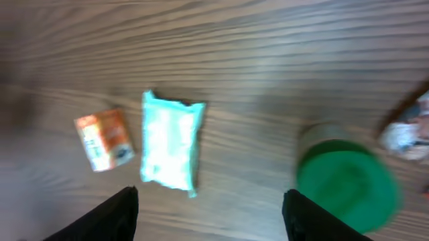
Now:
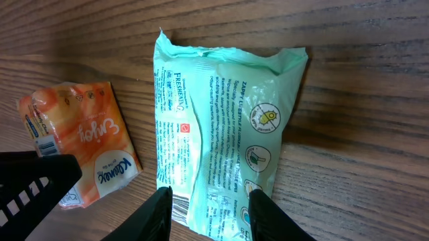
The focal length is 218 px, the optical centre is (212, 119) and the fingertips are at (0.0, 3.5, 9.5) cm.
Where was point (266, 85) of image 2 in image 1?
[188, 117]
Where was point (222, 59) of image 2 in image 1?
[172, 106]
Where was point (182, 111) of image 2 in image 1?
[156, 126]
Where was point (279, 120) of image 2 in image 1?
[194, 129]
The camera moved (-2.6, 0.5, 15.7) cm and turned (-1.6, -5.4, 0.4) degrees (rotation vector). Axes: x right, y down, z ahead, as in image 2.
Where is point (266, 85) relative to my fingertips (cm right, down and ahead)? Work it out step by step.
Match in image 1: (188, 117)
Lens distortion: small
Without the rotation = (188, 117) rotated by (1.6, 5.4, -0.4) degrees = (209, 111)
Shift in x = 209 - 266 = -57 px
Pixels from centre = 209 - 212 = -3 px
Depth = (focal length × move right - pixels from centre × move ahead) / shift = (218 × (-2.6) - (-3) × 15.7) / (-57) = (-566.8 - (-47.1)) / (-57) = -519.7 / (-57) = 9.1 cm
Right of the camera = (x - centre x) × depth / focal length = (266 - 212) × 9.1 / 218 = 2.3 cm
Down from the camera = (y - centre y) × depth / focal length = (85 - 119) × 9.1 / 218 = -1.4 cm
From the fingertips = (right, down, depth) - fingertips = (2.3, -1.4, 9.1) - (0.0, 3.5, 9.5) = (2.3, -4.9, -0.4) cm
Between the fingers? no
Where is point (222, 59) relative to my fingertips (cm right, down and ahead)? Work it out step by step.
Match in image 1: (172, 106)
Lens distortion: small
Without the rotation = (172, 106) rotated by (1.6, 5.4, -0.4) degrees = (193, 100)
Shift in y = 100 - 59 = 41 px
Pixels from centre = 100 - 119 = -19 px
Depth = (focal length × move down - pixels from centre × move ahead) / shift = (218 × 0.5 - (-19) × 15.7) / 41 = (109 - (-298.3)) / 41 = 407.3 / 41 = 9.9 cm
Right of the camera = (x - centre x) × depth / focal length = (222 - 212) × 9.9 / 218 = 0.5 cm
Down from the camera = (y - centre y) × depth / focal length = (59 - 119) × 9.9 / 218 = -2.7 cm
From the fingertips = (right, down, depth) - fingertips = (0.5, -2.7, 9.9) - (0.0, 3.5, 9.5) = (0.5, -6.2, 0.4) cm
Between the fingers? no
